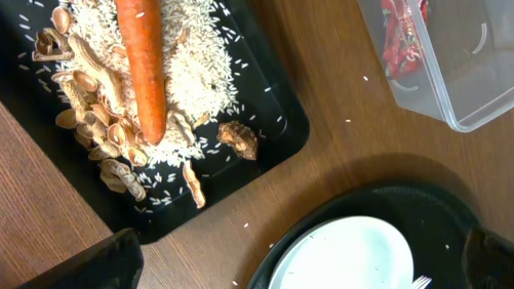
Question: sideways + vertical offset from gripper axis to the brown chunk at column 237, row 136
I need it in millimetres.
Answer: left by 62 millimetres, then down by 70 millimetres

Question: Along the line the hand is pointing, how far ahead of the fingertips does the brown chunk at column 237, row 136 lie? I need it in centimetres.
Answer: 20.1 centimetres

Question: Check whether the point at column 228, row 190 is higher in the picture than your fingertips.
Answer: yes

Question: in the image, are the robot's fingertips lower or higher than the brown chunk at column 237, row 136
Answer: lower

